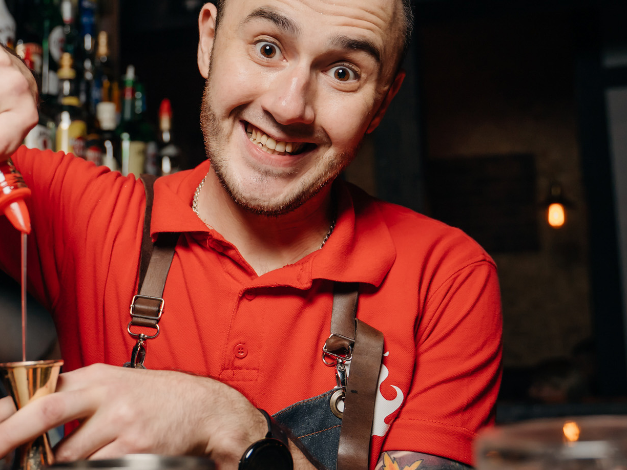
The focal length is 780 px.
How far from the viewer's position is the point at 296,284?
1234mm

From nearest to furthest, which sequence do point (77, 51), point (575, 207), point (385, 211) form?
point (385, 211)
point (77, 51)
point (575, 207)

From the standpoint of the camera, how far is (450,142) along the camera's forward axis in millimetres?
6875

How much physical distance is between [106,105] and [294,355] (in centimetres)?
128

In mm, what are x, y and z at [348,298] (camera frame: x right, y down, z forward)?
(56, 102, 1251)

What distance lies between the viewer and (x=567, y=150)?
21.9 feet

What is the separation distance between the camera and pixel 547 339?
6543mm

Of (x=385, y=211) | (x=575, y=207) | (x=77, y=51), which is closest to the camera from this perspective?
(x=385, y=211)

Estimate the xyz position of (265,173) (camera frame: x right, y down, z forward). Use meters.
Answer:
(-0.08, -0.10, 1.25)

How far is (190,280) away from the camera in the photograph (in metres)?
1.28

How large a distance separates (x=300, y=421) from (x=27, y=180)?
0.61 meters

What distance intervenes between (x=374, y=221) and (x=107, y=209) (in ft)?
1.54

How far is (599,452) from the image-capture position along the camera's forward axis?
30 cm

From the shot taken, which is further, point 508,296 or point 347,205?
point 508,296

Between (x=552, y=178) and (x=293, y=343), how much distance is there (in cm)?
588

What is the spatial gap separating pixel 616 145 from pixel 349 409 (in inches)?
130

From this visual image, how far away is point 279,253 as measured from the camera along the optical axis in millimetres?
1335

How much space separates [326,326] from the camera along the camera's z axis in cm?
125

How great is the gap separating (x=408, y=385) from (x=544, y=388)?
3455 millimetres

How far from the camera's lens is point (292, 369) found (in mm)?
1219

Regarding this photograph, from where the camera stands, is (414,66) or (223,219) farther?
(414,66)

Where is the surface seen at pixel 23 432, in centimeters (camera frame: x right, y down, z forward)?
(-19, 13, 51)

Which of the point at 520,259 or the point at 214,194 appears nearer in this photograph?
the point at 214,194
